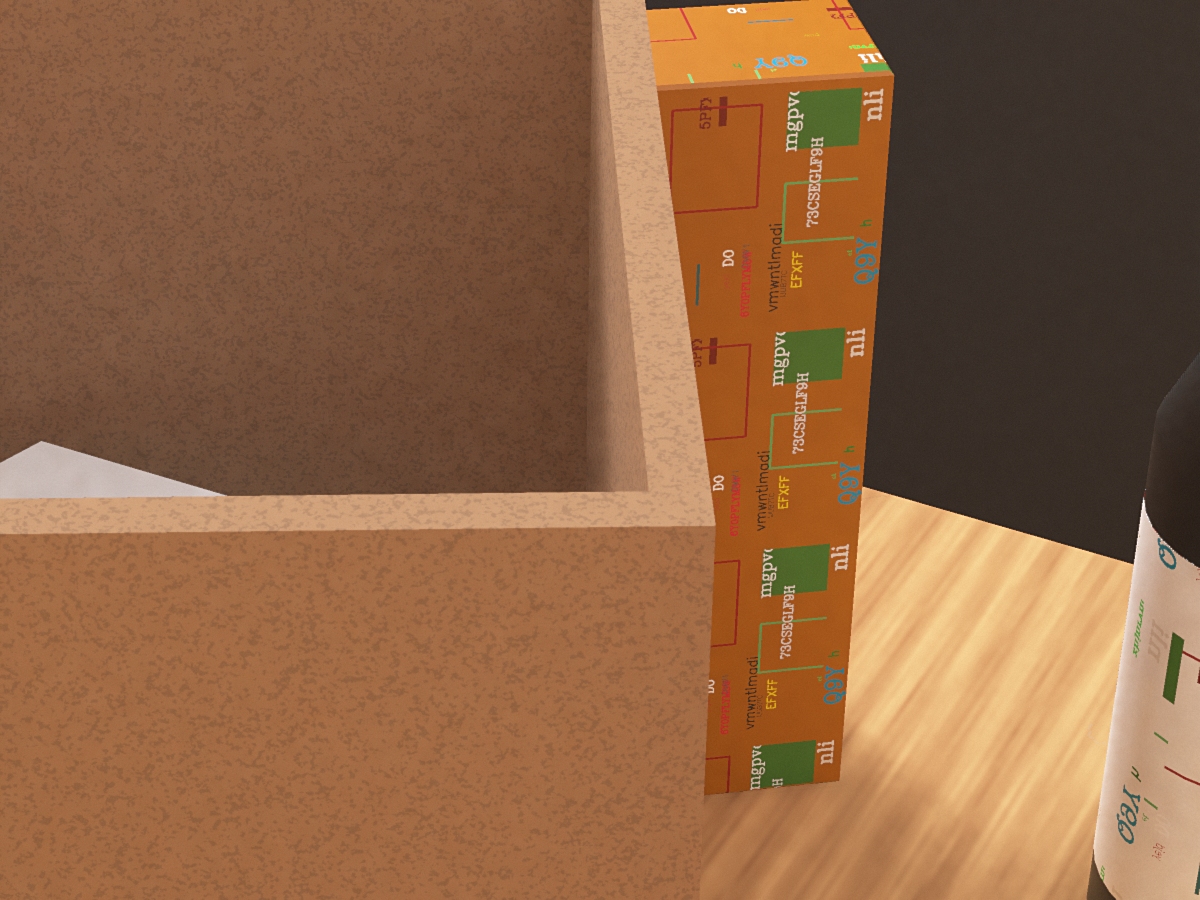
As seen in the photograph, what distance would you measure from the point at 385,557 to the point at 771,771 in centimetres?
30.8

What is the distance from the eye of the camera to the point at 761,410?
0.591m

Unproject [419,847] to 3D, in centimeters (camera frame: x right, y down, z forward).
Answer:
(-2.5, 5.4, 37.7)

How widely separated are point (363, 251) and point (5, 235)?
0.069m

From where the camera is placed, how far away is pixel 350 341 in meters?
0.556

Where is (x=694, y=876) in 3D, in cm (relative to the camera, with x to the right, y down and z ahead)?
(1.3, 5.9, 38.2)

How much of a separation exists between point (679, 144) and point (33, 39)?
0.128 m

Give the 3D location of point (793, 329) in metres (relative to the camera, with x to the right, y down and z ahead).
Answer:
(0.041, -0.025, 0.581)

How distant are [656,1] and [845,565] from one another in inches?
20.32

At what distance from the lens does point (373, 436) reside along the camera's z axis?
0.568 metres

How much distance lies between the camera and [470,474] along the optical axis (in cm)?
57.4

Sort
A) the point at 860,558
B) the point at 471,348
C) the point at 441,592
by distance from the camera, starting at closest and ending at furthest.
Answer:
the point at 441,592 → the point at 471,348 → the point at 860,558

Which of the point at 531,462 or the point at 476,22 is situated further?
the point at 531,462

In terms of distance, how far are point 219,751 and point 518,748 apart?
0.130 ft

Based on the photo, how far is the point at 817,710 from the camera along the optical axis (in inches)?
25.12

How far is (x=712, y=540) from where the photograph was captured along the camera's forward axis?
352mm

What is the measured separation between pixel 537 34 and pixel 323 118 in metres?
0.044

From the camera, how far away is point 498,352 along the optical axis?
558mm

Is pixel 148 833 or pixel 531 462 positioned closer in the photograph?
pixel 148 833

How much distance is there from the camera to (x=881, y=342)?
1119 millimetres

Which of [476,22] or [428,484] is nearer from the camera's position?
[476,22]

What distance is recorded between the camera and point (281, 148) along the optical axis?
1.745 ft

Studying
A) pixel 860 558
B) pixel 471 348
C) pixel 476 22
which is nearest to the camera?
pixel 476 22
